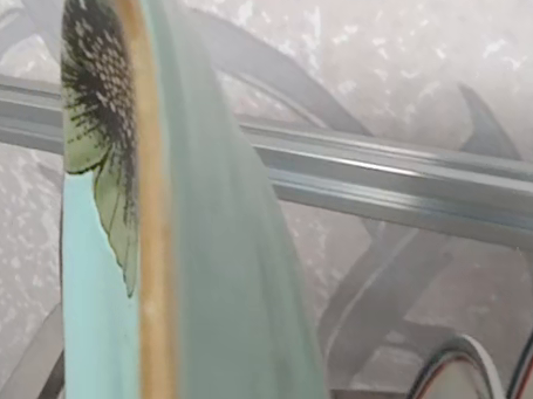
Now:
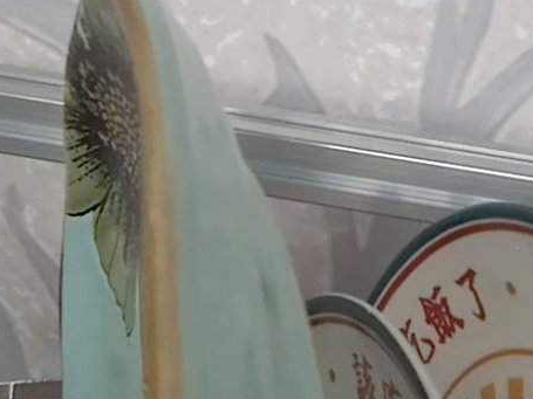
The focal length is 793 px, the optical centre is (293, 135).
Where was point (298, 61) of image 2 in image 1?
[492, 109]
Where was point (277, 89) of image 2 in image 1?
[473, 135]
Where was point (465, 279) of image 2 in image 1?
out of view
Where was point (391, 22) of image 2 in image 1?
out of view
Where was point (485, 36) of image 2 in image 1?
out of view
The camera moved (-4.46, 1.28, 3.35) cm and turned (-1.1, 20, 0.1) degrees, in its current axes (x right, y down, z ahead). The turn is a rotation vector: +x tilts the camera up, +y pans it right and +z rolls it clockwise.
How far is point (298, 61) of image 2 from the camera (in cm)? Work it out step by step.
Same point in image 1: (492, 109)
Lens distortion: small
Without the rotation = (492, 109) rotated by (1.1, -20, -0.1) degrees = (211, 94)
Shift in x = 211 − 298 = -87 px
Pixels from centre = 211 − 293 = -82 px
Depth = (focal length × move right − pixels from centre × move ahead) ÷ shift = (793 × (-4.46) − (-82) × 3.35) ÷ (-87) = (-3536.78 − (-274.7)) ÷ (-87) = -3262.08 ÷ (-87) = 37.5 cm
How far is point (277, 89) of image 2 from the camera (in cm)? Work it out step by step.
Same point in image 1: (473, 135)
Lens distortion: small
Without the rotation = (473, 135) rotated by (1.1, -20, -0.1) degrees = (193, 120)
Shift in x = 193 − 277 = -84 px
Pixels from centre = 193 − 293 = -100 px
Depth = (focal length × move right − pixels from centre × move ahead) ÷ shift = (793 × (-4.46) − (-100) × 3.35) ÷ (-84) = (-3536.78 − (-335)) ÷ (-84) = -3201.78 ÷ (-84) = 38.1 cm
